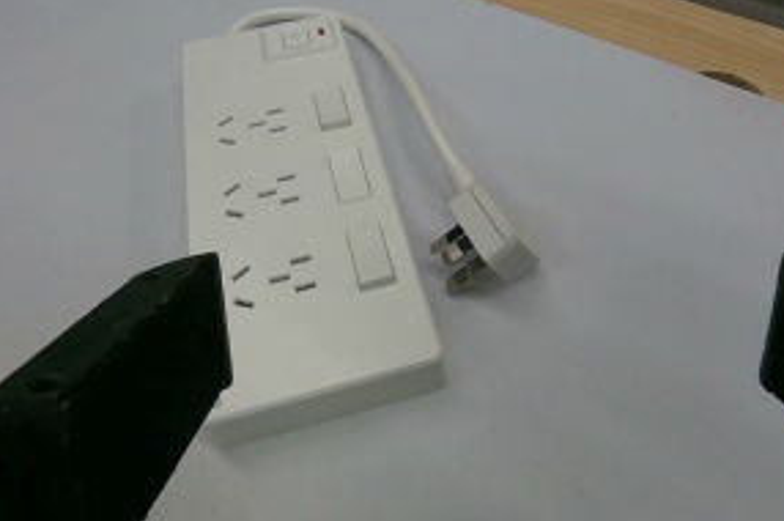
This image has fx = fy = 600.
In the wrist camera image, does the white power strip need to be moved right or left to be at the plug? right
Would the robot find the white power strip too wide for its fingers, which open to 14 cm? nope
